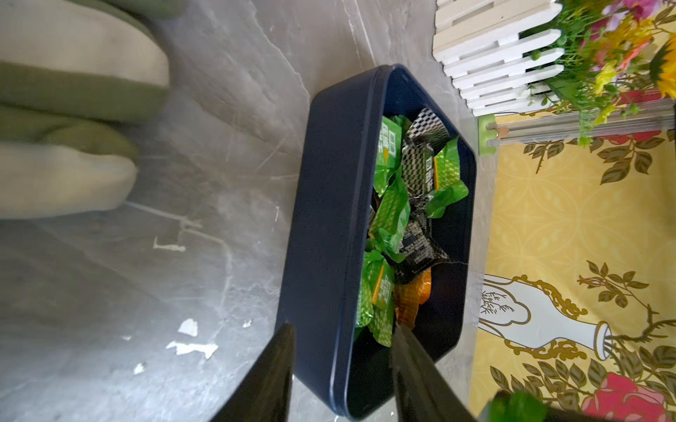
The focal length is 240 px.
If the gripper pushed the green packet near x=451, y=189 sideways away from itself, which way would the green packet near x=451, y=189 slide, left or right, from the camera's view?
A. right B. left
A
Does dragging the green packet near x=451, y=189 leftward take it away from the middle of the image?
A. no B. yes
A
